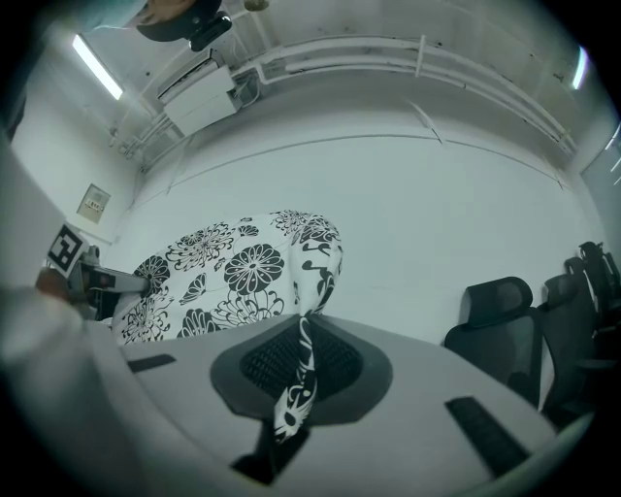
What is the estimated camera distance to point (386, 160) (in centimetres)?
31.8

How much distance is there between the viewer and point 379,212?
0.28 meters

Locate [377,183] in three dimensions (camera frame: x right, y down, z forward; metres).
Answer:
(0.154, -0.141, 0.302)

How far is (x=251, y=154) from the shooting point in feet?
1.35

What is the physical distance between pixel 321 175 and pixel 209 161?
45.6cm

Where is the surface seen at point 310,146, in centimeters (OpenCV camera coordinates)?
(0.3, -28.7, 37.5)

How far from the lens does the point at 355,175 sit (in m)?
0.32

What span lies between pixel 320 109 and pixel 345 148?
26.2 centimetres

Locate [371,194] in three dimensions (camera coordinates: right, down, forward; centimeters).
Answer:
(13.3, -11.2, 29.6)

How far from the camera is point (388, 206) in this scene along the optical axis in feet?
0.92

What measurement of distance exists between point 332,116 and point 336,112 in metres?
0.04

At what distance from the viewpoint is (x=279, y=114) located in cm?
45.9

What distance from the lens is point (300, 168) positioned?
0.36 metres

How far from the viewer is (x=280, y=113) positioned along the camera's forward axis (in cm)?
46.0

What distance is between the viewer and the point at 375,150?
1.094 ft
